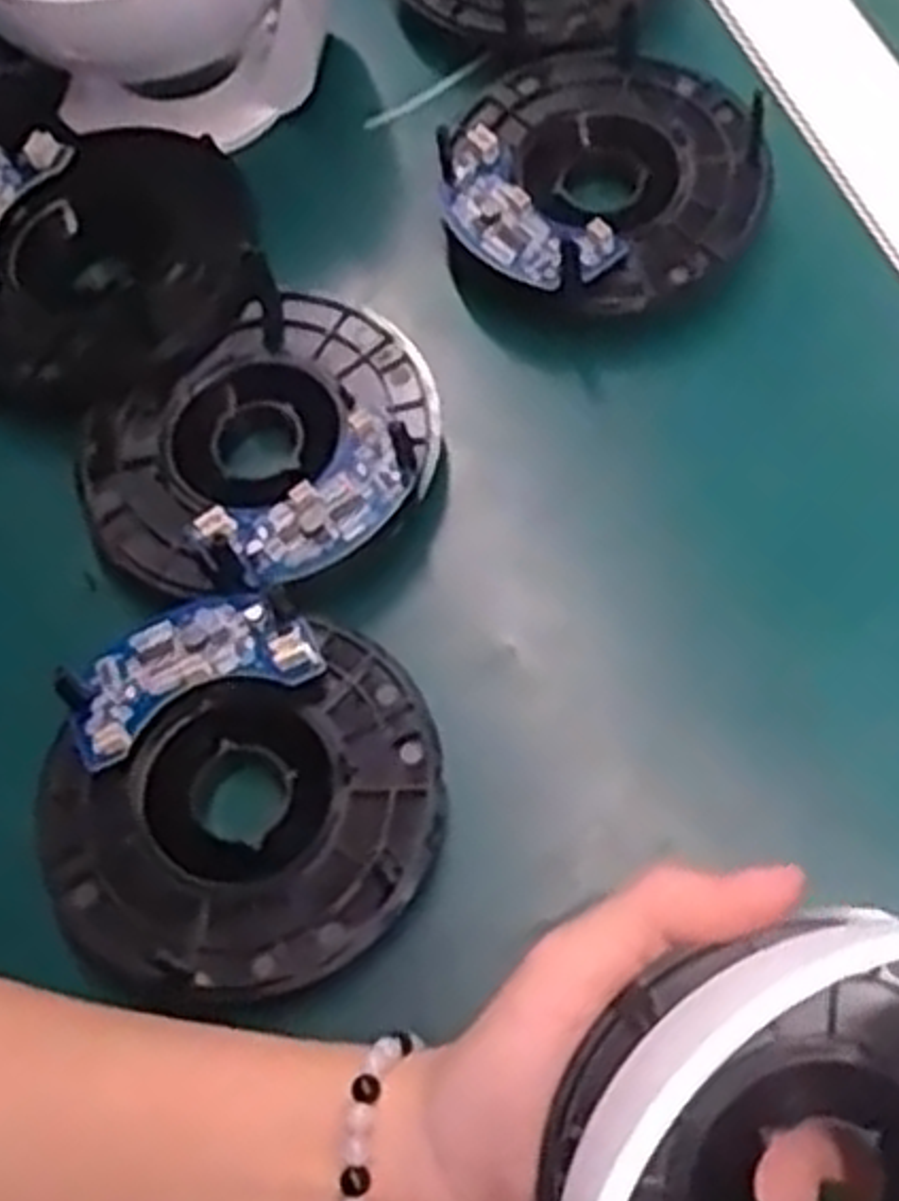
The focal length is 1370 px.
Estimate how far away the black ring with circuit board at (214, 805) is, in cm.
35.4
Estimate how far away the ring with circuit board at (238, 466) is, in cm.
40.0
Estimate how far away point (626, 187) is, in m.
0.42
